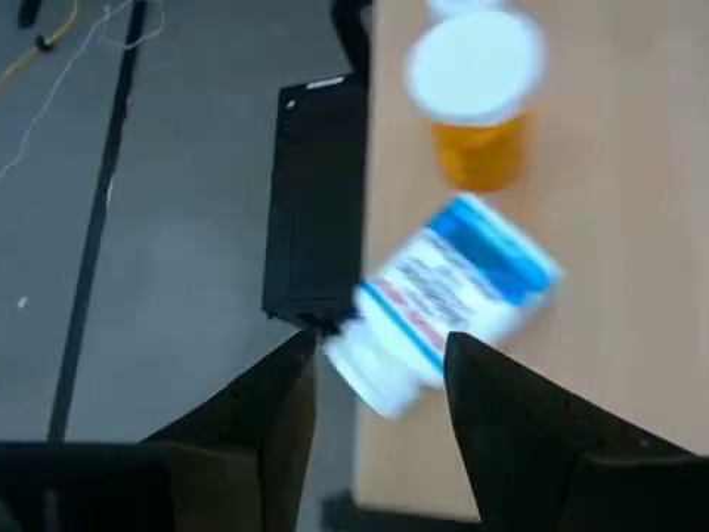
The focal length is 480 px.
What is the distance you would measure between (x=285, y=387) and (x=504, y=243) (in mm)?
156

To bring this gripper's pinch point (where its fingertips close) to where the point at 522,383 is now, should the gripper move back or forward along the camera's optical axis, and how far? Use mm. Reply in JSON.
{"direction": "back", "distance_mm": 34}

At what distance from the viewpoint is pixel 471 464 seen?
0.089 meters

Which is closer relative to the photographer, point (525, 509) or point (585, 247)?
point (525, 509)

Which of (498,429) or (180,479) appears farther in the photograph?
(498,429)

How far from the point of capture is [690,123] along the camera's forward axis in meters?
0.218

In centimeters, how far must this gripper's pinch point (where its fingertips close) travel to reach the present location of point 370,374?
11.0

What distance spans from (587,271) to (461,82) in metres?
0.098

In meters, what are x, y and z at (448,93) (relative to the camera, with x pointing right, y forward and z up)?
(0.037, 0.192, 0.069)

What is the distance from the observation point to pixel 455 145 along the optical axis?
0.214 metres

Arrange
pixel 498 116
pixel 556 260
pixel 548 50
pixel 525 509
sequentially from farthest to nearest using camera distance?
pixel 548 50 > pixel 556 260 > pixel 498 116 > pixel 525 509

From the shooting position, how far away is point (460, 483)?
0.201m

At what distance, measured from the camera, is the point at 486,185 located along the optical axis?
0.775 ft

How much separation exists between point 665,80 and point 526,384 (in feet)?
0.726

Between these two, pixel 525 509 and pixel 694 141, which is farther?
pixel 694 141

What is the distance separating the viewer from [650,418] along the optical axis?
7.31 inches

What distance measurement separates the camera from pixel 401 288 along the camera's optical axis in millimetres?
219

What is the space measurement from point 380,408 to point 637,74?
201mm

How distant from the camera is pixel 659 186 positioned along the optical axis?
21.3cm

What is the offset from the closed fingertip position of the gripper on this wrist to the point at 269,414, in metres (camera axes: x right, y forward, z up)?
(-0.019, -0.044, 0.000)

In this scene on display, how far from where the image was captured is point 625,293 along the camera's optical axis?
203 mm

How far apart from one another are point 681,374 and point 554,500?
6.36 inches

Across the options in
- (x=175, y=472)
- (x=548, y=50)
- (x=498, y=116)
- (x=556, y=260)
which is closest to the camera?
(x=175, y=472)

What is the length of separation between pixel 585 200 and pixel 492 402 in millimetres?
173

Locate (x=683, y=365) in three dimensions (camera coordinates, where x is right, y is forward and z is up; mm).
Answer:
(128, 188, -39)

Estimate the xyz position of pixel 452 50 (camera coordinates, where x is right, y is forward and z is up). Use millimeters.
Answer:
(39, 193, 86)

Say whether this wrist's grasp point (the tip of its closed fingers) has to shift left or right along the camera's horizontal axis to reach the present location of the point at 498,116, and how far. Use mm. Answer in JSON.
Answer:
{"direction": "right", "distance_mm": 48}
